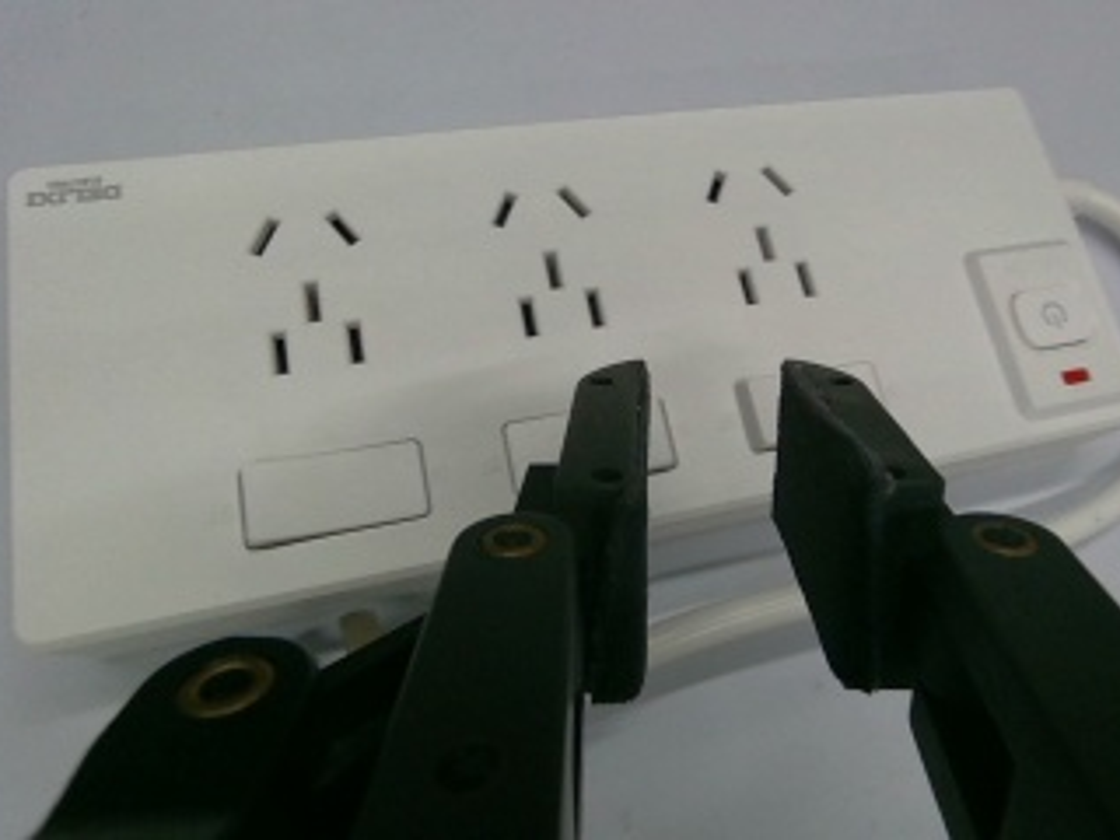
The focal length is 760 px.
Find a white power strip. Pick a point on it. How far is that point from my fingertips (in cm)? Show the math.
Where the fingertips would meet: at (726, 470), depth ≈ 11.4 cm
White power strip: at (320, 320), depth ≈ 13.6 cm
Forward = object depth − fingertip depth = 13.6 − 11.4 = 2.2 cm
Right of the fingertips ≈ -7.1 cm
Down from the fingertips ≈ -2.5 cm
Straight-line distance = √(forward² + right² + down²) = √(2.2² + (-7.1)² + (-2.5)²) = 7.8 cm
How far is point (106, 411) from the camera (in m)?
0.125
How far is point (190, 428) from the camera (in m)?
0.127
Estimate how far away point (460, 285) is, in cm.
14.2
